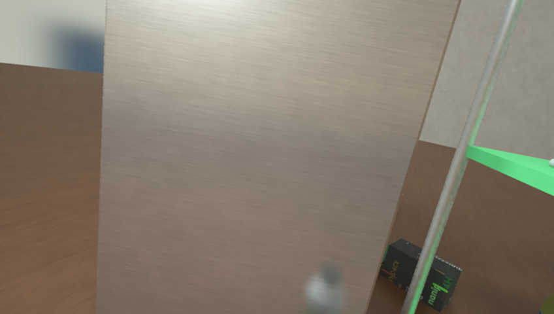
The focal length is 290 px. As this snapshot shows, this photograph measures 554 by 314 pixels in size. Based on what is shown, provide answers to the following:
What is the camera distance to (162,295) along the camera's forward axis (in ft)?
1.334

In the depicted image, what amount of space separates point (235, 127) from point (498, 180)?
7.458 feet

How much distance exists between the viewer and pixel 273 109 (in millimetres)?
334

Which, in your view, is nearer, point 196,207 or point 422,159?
point 196,207

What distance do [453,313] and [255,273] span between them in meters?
0.454

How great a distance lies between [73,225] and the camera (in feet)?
2.096

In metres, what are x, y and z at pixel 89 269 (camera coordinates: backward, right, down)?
(-0.522, -0.333, 0.199)

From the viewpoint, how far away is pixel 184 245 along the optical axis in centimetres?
38.5

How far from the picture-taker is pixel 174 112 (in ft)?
1.131

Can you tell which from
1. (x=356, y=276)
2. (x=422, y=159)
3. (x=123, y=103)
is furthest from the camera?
(x=422, y=159)

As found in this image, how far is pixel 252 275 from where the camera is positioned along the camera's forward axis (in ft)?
1.270

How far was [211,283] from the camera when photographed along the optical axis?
0.395 m

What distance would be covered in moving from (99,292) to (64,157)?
30.82 inches

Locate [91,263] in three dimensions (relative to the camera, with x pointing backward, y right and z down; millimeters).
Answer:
(-535, -338, 194)

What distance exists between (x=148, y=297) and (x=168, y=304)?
0.098 feet

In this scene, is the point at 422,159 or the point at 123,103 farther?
the point at 422,159

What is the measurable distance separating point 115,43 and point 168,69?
65mm

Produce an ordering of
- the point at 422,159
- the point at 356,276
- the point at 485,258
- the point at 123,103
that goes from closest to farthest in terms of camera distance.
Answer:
1. the point at 123,103
2. the point at 356,276
3. the point at 485,258
4. the point at 422,159

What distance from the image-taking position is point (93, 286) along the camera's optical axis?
48.6 centimetres

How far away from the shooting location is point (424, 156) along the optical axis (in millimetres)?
2465

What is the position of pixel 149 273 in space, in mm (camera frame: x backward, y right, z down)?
(-400, -173, 159)

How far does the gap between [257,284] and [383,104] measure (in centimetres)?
27.7

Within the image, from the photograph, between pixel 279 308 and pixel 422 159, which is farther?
pixel 422 159
